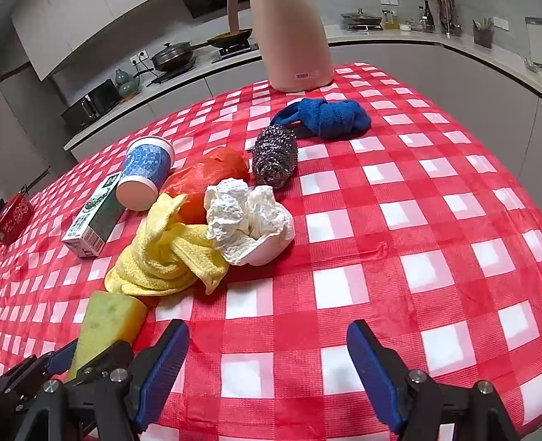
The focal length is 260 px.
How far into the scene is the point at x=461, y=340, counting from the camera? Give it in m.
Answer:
approx. 0.111 meters
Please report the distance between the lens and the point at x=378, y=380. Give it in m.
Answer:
approx. 0.070 meters
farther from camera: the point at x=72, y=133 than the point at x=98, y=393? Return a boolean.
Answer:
true
